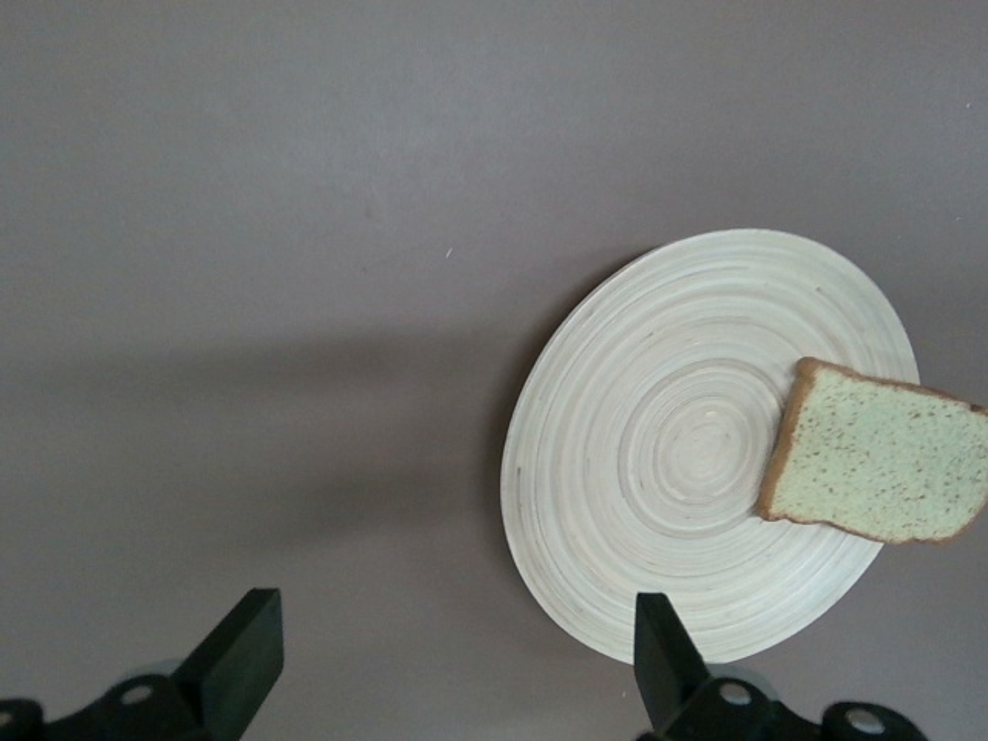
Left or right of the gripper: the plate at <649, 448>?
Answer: The plate at <649, 448> is positioned to the gripper's right.
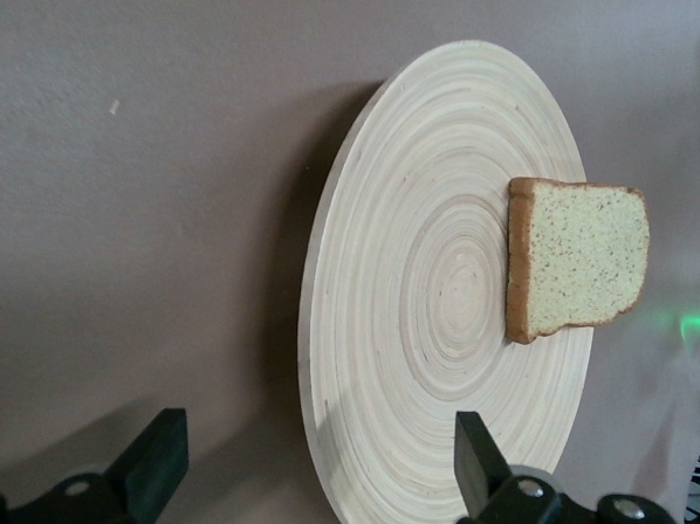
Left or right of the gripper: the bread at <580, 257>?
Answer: The bread at <580, 257> is positioned to the gripper's right.
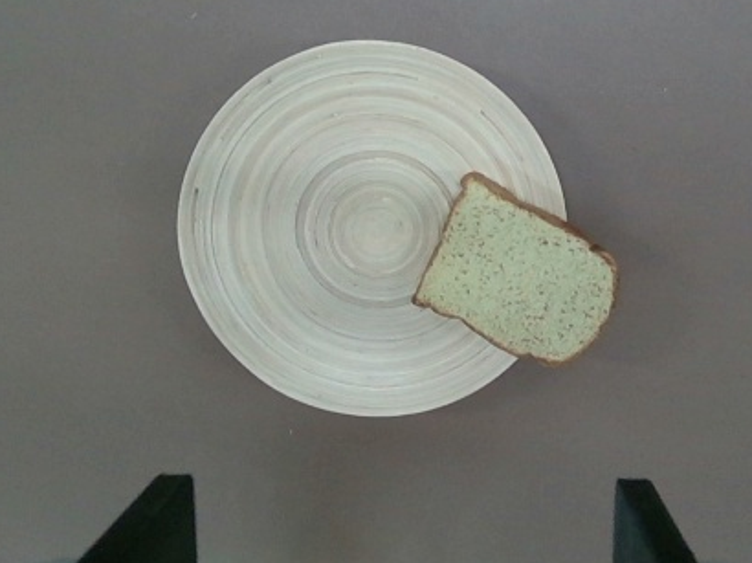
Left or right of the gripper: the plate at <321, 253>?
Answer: The plate at <321, 253> is positioned to the gripper's left.
